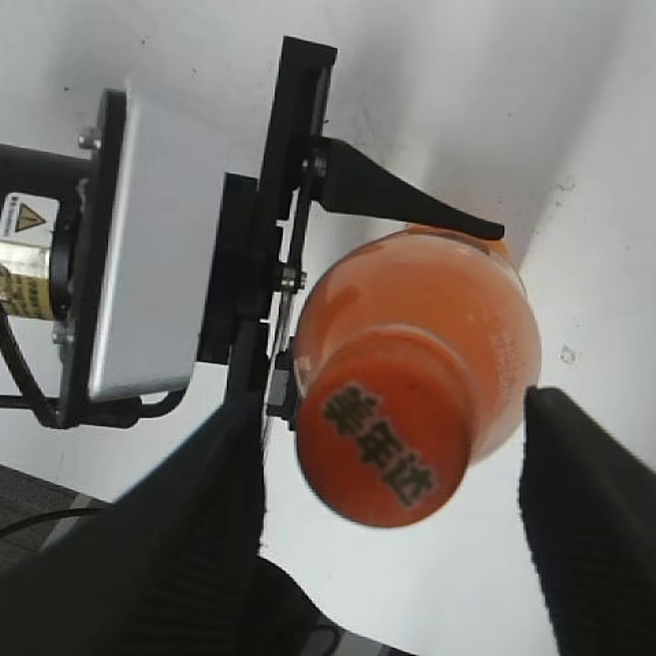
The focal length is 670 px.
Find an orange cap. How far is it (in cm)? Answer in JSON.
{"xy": [387, 422], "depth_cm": 11.0}
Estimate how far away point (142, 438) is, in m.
0.379
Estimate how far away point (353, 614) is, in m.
0.374
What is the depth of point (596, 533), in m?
0.083
